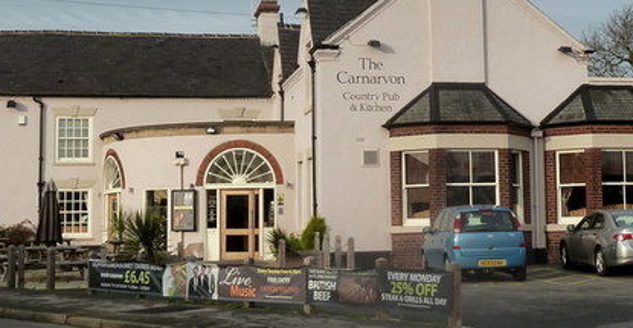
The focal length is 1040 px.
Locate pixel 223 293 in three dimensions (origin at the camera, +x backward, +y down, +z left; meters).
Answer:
(-18.85, 2.33, 1.67)

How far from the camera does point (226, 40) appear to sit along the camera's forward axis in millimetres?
43075

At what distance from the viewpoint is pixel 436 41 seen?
1111 inches

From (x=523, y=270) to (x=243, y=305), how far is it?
6.95m

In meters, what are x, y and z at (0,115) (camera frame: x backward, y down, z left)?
(-38.33, -1.80, 11.55)

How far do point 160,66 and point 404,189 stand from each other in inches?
655

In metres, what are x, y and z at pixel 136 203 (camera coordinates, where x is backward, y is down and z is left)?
(-32.62, 1.23, 5.60)

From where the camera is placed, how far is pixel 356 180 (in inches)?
1093

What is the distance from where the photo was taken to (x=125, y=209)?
109 feet

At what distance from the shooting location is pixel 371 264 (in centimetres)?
2759

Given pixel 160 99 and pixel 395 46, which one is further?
pixel 160 99

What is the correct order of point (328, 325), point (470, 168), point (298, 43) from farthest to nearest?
point (298, 43) → point (470, 168) → point (328, 325)

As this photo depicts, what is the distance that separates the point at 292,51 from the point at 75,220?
1020cm

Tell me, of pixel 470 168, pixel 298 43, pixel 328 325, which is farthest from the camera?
pixel 298 43

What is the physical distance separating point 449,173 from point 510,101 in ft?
10.3

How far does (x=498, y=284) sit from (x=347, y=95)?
7905mm

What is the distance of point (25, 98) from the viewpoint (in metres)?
38.6

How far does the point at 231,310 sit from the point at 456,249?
5661mm

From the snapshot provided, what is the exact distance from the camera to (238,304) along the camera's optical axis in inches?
747

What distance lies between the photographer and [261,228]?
30976 millimetres

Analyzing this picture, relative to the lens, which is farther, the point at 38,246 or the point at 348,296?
the point at 38,246

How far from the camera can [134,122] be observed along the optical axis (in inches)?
1542

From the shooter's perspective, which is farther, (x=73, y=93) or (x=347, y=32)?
(x=73, y=93)
